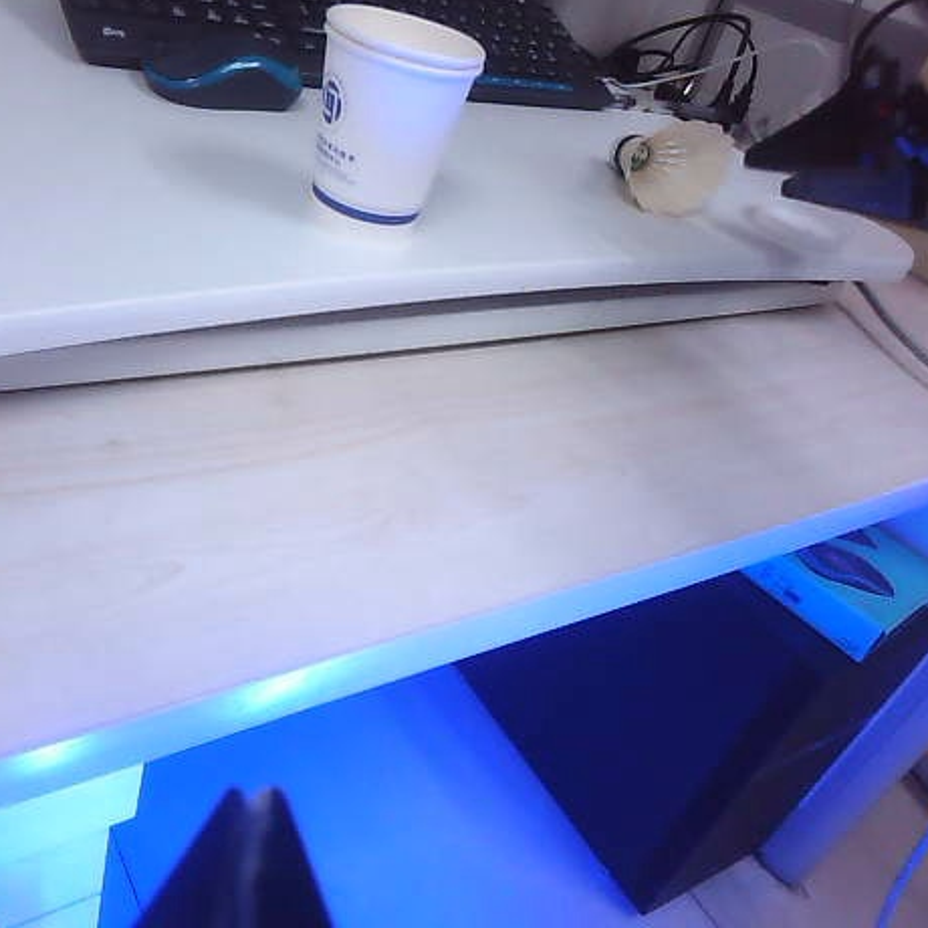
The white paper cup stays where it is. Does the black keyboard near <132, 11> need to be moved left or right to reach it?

Right.

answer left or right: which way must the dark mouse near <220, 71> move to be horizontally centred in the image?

Right.

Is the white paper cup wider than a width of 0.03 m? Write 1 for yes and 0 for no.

1

